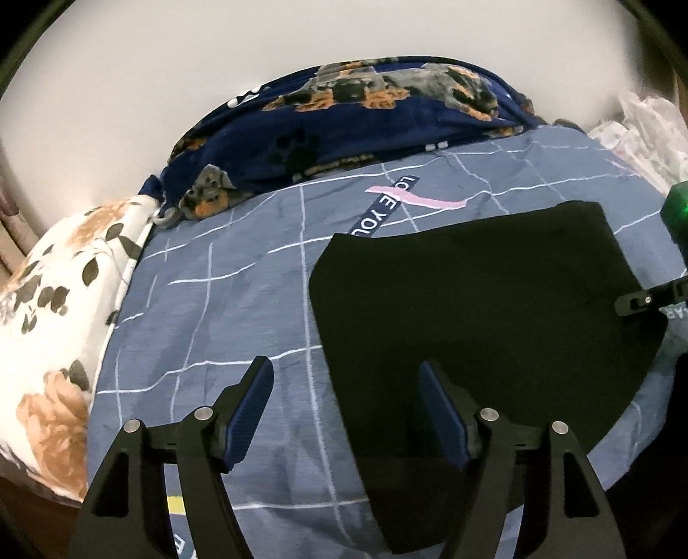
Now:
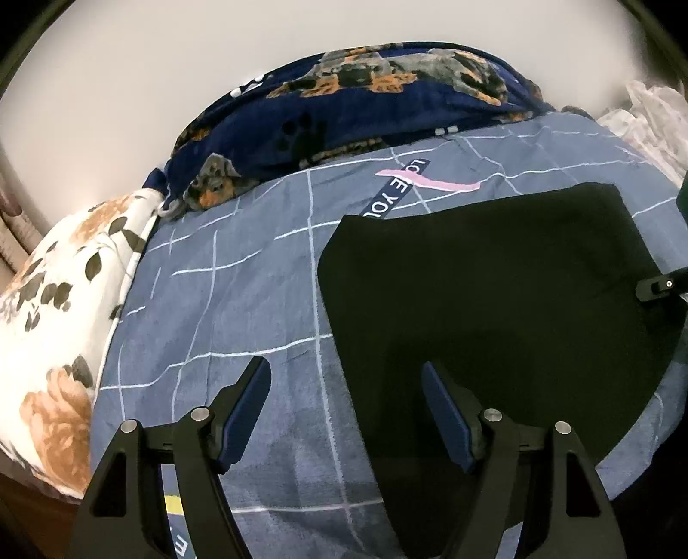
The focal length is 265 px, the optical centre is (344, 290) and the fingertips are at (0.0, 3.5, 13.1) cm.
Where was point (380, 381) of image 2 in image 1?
[365, 389]
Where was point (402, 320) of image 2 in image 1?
[386, 334]
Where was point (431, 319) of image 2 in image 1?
[414, 333]
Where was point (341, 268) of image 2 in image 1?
[331, 284]
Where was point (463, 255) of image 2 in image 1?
[446, 273]
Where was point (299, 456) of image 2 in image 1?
[290, 457]
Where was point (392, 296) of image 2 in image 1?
[378, 310]
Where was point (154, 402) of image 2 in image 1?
[152, 407]
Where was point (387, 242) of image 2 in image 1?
[376, 258]
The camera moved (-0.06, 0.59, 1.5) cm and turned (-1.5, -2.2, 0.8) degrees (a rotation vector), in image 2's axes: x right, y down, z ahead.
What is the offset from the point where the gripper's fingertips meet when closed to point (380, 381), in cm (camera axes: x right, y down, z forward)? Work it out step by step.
Match in image 1: (365, 389)
Lens distortion: small
Without the rotation = (365, 389) rotated by (1.5, 2.2, -0.8) degrees = (376, 381)
Shift in x = 376 - 380 = -4 px, too small to triangulate
Estimated depth: about 16.0 cm
Right of the camera: about 2.3 cm
Down from the camera: about 5.7 cm
Offset = (right, down, depth) - fingertips = (2.3, 5.7, 16.0) - (0.0, 3.5, 13.1) = (2.3, 2.2, 2.9) cm
Is that point where the fingertips would close? no
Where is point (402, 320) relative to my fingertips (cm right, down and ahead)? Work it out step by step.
Match in image 1: (386, 334)
Lens distortion: small
Without the rotation = (386, 334) rotated by (1.5, 2.2, -0.8) degrees = (397, 327)
Shift in y = 327 - 320 = 7 px, too small to triangulate
Estimated depth: about 17.6 cm
Right of the camera = (x - centre x) * depth / focal length = (402 - 344) * 17.6 / 265 = 3.9 cm
Down from the camera = (y - centre y) * depth / focal length = (320 - 290) * 17.6 / 265 = 2.0 cm
Offset = (right, down, depth) - fingertips = (3.9, 2.0, 17.6) - (0.0, 3.5, 13.1) = (3.9, -1.5, 4.5) cm
Is that point where the fingertips would close? no
